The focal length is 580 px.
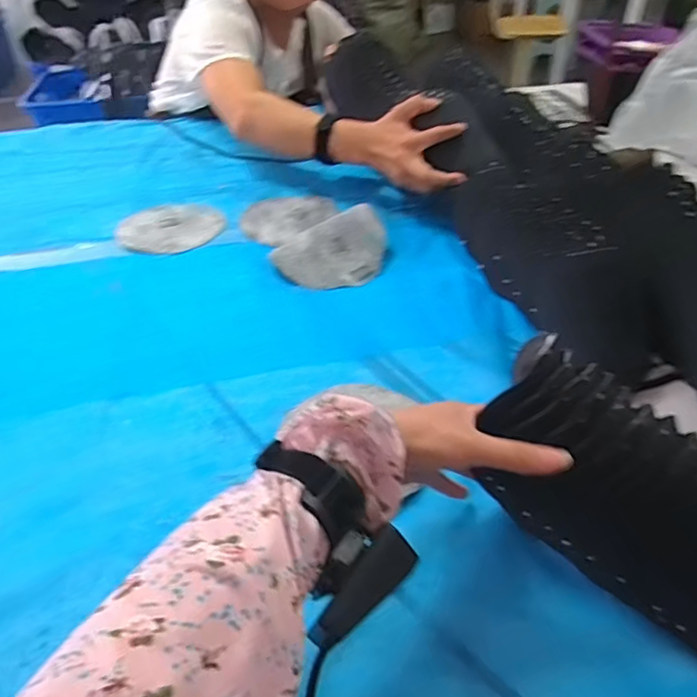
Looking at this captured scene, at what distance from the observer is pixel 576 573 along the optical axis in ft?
1.390

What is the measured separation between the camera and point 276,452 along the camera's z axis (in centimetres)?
32.6

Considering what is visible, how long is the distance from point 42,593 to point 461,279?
1.734 ft

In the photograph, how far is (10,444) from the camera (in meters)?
0.530

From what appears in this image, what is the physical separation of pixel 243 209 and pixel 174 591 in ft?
2.255

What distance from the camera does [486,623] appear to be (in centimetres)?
40.2

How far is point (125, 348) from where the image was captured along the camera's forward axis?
0.614 m

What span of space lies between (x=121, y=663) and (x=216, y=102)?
915mm

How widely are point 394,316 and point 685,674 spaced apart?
415 mm

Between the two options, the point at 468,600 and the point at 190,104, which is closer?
the point at 468,600

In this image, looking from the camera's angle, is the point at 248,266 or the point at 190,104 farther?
the point at 190,104

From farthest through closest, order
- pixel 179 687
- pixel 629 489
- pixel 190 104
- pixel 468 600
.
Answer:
pixel 190 104
pixel 468 600
pixel 629 489
pixel 179 687

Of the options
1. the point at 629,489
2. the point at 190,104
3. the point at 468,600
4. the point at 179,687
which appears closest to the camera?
the point at 179,687

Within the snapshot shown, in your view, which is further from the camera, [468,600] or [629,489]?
[468,600]

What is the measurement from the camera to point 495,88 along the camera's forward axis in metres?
0.883

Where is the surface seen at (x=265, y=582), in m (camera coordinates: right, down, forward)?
(-0.036, 0.102, 0.251)

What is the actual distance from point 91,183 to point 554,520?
0.847 m

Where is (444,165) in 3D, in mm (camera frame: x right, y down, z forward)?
(123, -234, 739)

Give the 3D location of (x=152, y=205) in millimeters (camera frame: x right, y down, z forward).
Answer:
(-291, -213, 858)

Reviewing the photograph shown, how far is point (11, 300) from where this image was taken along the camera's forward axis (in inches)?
26.96

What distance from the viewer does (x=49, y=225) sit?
2.699 feet

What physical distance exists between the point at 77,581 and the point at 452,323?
437 mm

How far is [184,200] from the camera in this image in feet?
2.858
